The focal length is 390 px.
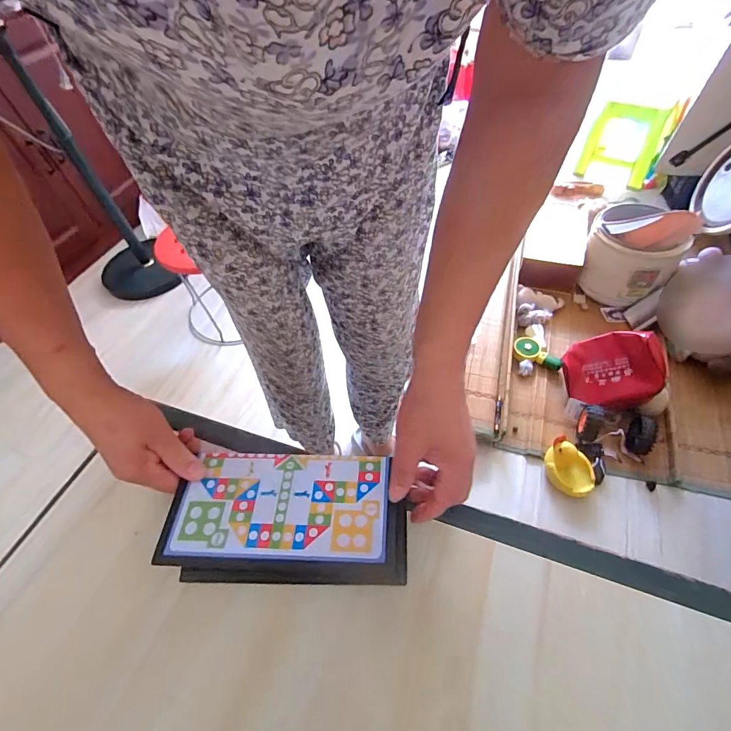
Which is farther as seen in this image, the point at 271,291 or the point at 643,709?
the point at 271,291

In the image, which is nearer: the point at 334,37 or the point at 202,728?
the point at 334,37

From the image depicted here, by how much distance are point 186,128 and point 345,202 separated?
16.5cm

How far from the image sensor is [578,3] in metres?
0.19

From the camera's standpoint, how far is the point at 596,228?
1198 millimetres

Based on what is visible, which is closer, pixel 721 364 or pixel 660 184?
pixel 721 364

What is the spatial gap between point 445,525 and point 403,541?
0.133 feet

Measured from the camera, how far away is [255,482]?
35.9 cm

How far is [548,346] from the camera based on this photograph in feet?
3.80

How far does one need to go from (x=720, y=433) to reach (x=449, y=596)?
1081mm

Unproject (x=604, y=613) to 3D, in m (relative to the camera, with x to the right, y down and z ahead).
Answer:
(0.189, 0.196, 0.294)

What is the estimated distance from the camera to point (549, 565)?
12.58 inches

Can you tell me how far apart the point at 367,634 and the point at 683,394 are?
1.25m

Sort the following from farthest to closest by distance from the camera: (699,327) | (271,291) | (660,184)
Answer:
(660,184), (699,327), (271,291)

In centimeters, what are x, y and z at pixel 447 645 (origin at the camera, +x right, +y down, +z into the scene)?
(6.4, 21.8, 29.4)

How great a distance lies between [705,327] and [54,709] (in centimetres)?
168.8

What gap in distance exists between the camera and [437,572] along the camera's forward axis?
325 mm

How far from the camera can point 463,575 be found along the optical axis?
321 millimetres

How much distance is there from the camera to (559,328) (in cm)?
123.5

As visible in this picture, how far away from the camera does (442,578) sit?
0.32m

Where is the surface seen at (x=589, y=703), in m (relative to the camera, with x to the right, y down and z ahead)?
(0.157, 0.237, 0.258)

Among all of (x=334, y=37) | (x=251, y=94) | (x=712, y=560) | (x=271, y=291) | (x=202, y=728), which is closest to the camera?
(x=334, y=37)

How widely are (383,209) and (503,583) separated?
1.378 ft
